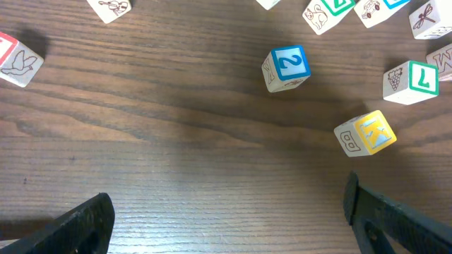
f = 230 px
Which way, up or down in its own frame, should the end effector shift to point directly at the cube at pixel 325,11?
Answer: Up.
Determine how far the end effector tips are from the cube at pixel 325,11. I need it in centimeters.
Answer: Around 21.0cm.
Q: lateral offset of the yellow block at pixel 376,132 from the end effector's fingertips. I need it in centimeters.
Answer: Right by 12.7cm.
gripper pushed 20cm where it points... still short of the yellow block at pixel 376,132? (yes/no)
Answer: No.
